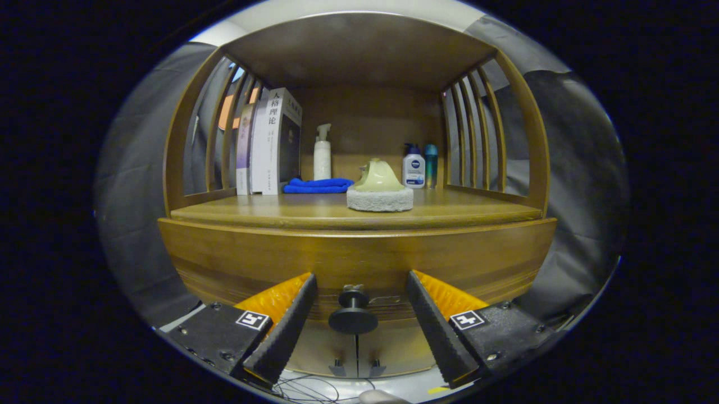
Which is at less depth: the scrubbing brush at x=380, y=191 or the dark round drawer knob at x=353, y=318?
dark round drawer knob
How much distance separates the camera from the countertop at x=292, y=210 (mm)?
180
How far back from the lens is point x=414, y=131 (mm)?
467
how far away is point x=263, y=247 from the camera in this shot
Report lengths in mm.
134
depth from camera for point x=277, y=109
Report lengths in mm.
285
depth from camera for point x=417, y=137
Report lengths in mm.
471
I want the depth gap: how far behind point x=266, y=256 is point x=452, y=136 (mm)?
291
